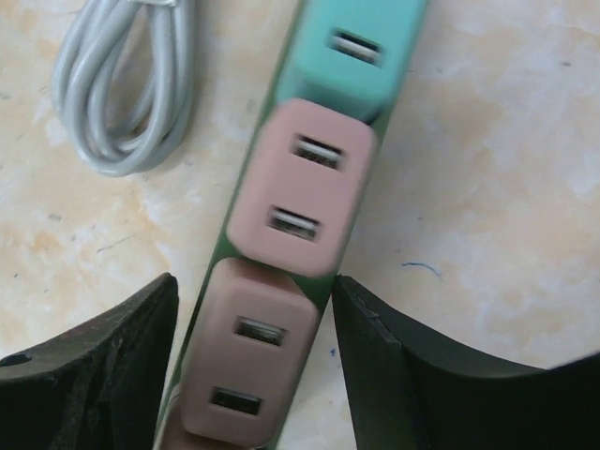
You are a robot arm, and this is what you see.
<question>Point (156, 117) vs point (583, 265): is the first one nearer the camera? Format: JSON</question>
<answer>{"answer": true}</answer>
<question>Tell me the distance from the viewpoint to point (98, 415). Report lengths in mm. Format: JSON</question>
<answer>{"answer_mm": 71}</answer>
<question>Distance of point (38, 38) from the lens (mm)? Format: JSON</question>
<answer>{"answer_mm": 176}</answer>
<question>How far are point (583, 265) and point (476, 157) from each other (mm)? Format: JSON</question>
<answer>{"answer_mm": 73}</answer>
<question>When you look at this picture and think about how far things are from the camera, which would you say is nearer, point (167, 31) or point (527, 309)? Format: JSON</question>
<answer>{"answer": "point (167, 31)"}</answer>
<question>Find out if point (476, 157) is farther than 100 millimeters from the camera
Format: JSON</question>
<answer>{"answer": true}</answer>
